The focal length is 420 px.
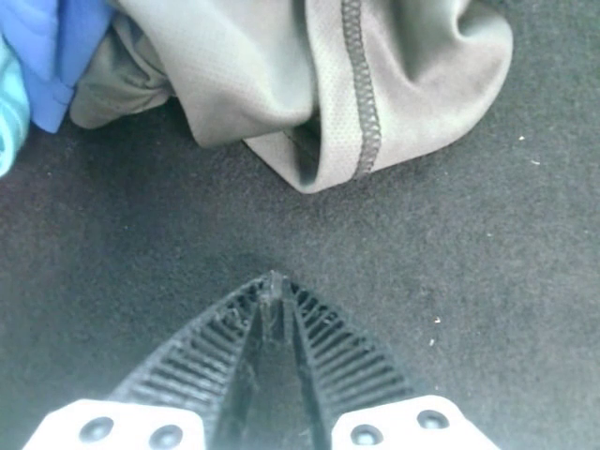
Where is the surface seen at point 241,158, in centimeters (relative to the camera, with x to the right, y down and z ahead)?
(-2.7, -2.6, 16.5)

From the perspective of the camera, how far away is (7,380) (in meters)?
0.16

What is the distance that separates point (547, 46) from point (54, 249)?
0.20 m

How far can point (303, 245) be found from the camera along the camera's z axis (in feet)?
0.53

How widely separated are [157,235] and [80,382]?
0.203 ft

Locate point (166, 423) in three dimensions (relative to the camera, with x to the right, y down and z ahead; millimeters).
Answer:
(-26, 35, 75)

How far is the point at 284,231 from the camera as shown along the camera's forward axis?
16.1 cm

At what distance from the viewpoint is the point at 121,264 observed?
0.539 ft

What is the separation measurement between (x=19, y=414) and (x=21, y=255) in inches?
2.39

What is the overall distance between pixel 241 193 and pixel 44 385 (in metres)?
0.10

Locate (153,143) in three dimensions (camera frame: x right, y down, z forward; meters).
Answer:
(-0.063, -0.032, 0.168)

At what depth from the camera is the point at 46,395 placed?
0.525 feet

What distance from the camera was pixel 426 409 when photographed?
79mm

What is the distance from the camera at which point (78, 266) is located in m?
0.17

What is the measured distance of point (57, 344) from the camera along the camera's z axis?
0.16 metres

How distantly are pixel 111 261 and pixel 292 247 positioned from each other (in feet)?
0.23

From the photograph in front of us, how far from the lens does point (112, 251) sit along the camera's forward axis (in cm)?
16.5

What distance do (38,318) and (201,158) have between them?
88 millimetres
